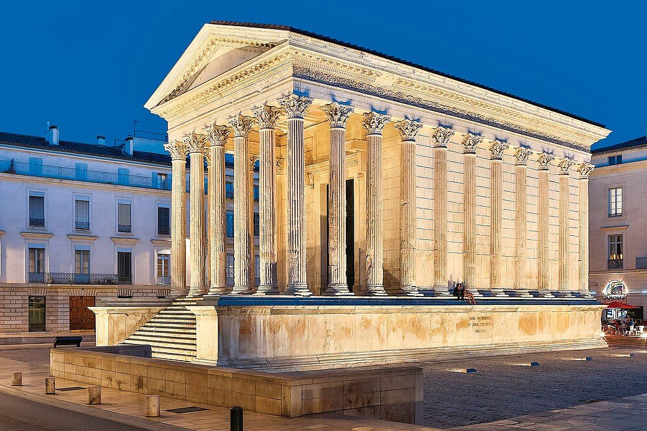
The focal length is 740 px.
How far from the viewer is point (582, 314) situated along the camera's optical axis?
39956mm

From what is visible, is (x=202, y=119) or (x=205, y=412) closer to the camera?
(x=205, y=412)

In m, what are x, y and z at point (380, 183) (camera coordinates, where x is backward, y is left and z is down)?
(-30.75, -2.38, -1.32)

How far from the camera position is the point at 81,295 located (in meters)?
55.1

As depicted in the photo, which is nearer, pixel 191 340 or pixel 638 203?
pixel 191 340

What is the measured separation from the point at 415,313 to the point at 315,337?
5373mm

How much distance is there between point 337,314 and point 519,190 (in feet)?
48.9

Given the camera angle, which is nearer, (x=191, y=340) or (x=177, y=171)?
(x=191, y=340)

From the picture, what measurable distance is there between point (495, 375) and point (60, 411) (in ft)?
48.9

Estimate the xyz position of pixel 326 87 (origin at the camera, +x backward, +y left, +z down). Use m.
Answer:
(-29.54, -0.10, -5.12)

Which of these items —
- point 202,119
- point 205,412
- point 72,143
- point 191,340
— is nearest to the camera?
point 205,412

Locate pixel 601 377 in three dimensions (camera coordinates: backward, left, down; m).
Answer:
(-25.33, -9.47, 5.52)

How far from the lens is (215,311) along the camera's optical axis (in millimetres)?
25341

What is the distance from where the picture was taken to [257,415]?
15080mm

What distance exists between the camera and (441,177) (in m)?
33.7

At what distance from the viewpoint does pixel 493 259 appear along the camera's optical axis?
3610 cm

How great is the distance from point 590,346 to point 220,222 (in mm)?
21444

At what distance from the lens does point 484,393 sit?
20878mm

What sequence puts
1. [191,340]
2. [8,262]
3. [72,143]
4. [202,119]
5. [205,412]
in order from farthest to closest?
[72,143] > [8,262] > [202,119] > [191,340] > [205,412]

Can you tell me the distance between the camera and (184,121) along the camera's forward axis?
117ft

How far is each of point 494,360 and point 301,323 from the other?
31.4ft

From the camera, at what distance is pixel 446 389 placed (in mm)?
21845

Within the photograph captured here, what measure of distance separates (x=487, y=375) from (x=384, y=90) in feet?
42.5
